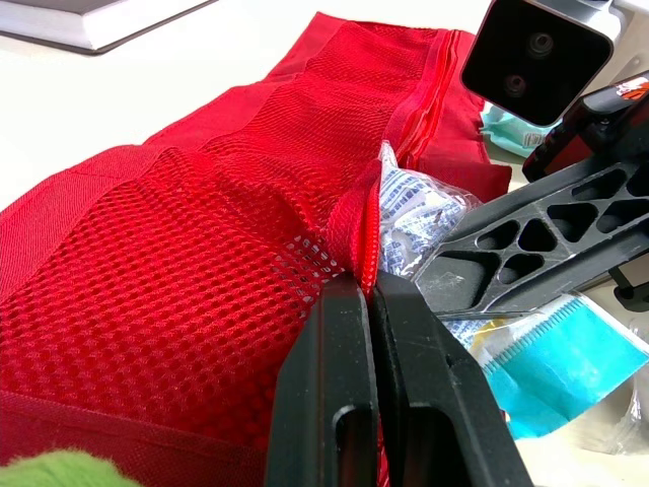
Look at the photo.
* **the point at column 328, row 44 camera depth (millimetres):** 283
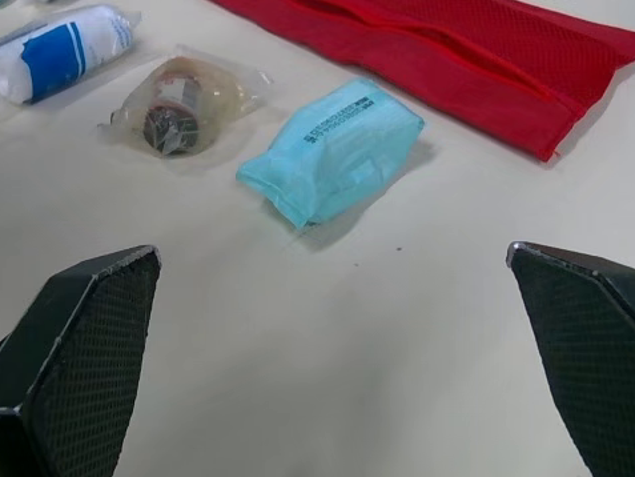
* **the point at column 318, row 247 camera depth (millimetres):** 215
